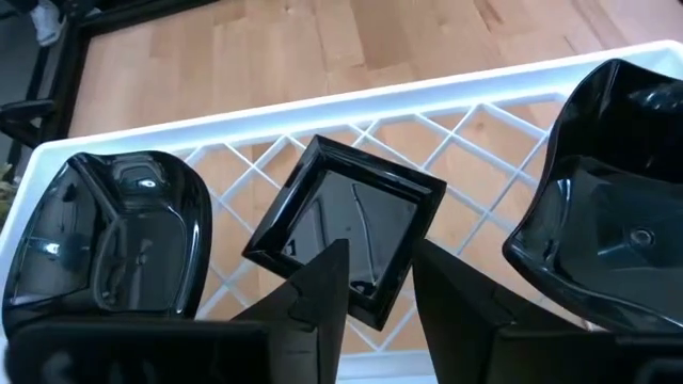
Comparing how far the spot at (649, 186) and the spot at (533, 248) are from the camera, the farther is the spot at (649, 186).
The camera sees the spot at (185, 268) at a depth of 14cm.
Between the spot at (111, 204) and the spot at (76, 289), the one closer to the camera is the spot at (76, 289).
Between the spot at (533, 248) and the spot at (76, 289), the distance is 17cm.
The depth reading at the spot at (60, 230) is 15cm.
